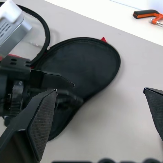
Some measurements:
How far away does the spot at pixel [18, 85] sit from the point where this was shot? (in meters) The depth is 0.132m.
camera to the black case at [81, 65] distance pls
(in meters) I'd estimate 0.284m.
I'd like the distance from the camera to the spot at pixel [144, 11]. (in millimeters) Somewhere near 453mm.
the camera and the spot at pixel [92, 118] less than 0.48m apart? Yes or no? yes
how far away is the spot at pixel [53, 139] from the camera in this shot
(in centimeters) About 19.3cm from the camera.
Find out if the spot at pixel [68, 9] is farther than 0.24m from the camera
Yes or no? yes
